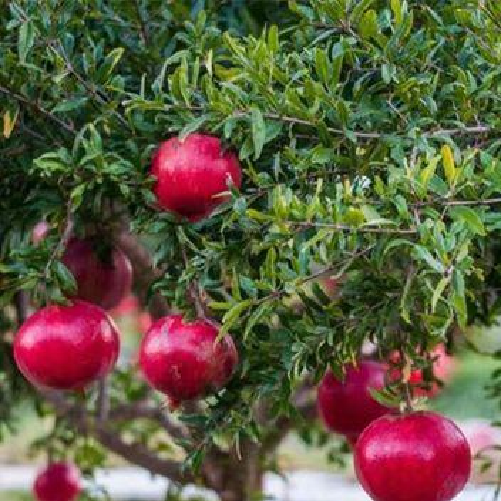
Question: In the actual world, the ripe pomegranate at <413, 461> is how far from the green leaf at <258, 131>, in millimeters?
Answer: 283 millimeters

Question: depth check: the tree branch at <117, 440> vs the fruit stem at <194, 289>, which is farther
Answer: the tree branch

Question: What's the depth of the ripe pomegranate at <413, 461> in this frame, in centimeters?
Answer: 137.6 centimeters

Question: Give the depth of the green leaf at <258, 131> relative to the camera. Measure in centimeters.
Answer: 135.6 centimeters

